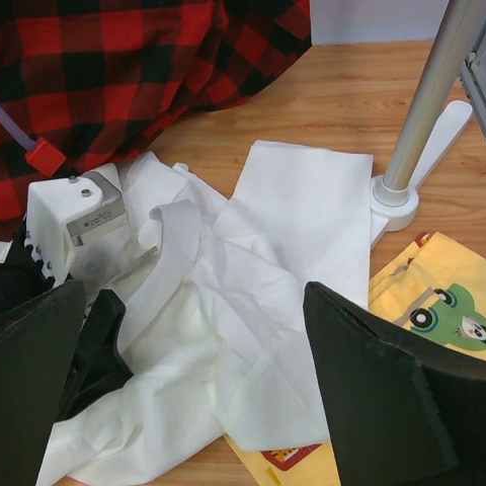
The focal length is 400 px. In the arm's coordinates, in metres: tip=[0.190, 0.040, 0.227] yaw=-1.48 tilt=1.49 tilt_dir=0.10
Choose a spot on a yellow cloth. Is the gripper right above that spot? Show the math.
Yellow cloth: pixel (438, 291)
Going straight down, the gripper lands at: (225, 400)
Gap right in the picture ≈ 0.195 m
Gap up in the picture ≈ 0.101 m
Picture right, in the arm's axes = (cos(yaw), sin(yaw)) = (cos(-1.48), sin(-1.48)) = (0.091, -0.996)
Picture up, in the arm's axes = (-sin(yaw), cos(yaw)) = (0.996, 0.091)
Move = gap right × picture right + gap up × picture up = 0.195 × (0.091, -0.996) + 0.101 × (0.996, 0.091) = (0.118, -0.185) m
Goal = tip + move = (0.190, 0.040) + (0.118, -0.185) = (0.308, -0.145) m
Length of the move = √(0.118² + (-0.185)²) = 0.219 m
Lined up (within 0.02 m)? 0.219 ≥ 0.02, so no
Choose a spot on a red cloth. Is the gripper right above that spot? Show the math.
Red cloth: pixel (94, 76)
Going straight down, the gripper lands at: (225, 400)
Gap right in the picture ≈ -0.123 m
Gap up in the picture ≈ 0.301 m
Picture right, in the arm's axes = (cos(yaw), sin(yaw)) = (cos(-1.48), sin(-1.48)) = (0.091, -0.996)
Picture up, in the arm's axes = (-sin(yaw), cos(yaw)) = (0.996, 0.091)
Move = gap right × picture right + gap up × picture up = -0.123 × (0.091, -0.996) + 0.301 × (0.996, 0.091) = (0.289, 0.150) m
Goal = tip + move = (0.190, 0.040) + (0.289, 0.150) = (0.479, 0.190) m
Length of the move = √(0.289² + 0.150²) = 0.326 m
Lined up (within 0.02 m)? 0.326 ≥ 0.02, so no
